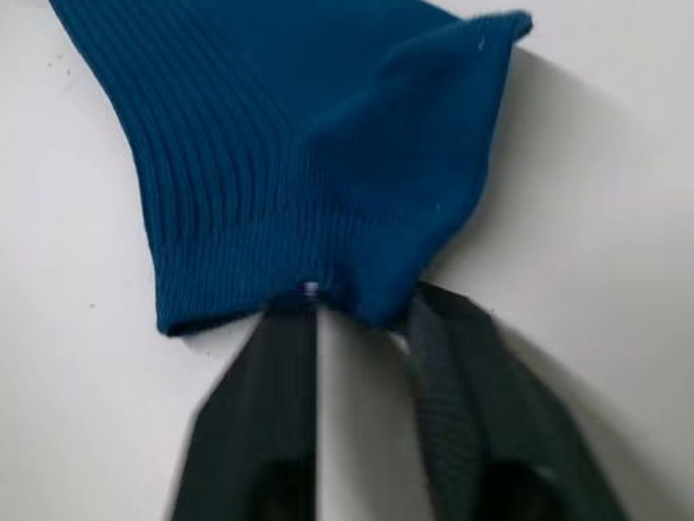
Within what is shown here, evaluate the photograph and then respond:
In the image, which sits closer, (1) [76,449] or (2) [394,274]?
(2) [394,274]

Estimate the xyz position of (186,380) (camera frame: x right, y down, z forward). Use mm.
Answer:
(-34, 26, 111)

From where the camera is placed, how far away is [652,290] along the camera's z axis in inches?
3.57

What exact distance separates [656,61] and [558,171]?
0.096ft

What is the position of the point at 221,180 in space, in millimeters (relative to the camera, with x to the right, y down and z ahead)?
(-29, -18, 121)

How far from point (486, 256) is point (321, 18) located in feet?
0.249

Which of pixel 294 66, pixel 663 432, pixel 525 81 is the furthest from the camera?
pixel 294 66

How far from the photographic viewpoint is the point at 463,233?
3.97 inches

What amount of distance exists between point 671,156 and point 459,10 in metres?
0.056

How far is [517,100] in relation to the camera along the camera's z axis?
107mm

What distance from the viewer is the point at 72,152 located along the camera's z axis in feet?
0.495

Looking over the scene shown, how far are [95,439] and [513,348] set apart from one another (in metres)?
0.092

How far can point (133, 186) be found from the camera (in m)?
0.137

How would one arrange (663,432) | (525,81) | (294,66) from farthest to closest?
(294,66) → (525,81) → (663,432)

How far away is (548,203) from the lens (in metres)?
0.099

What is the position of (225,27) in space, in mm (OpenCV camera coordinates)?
(-34, -64, 142)

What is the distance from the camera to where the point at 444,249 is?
0.101m

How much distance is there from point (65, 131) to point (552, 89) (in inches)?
5.37

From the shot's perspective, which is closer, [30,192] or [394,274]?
[394,274]

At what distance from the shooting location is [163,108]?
0.136 meters

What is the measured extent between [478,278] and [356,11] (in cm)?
7.5

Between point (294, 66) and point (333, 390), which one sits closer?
point (333, 390)

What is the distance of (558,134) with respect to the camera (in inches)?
4.05
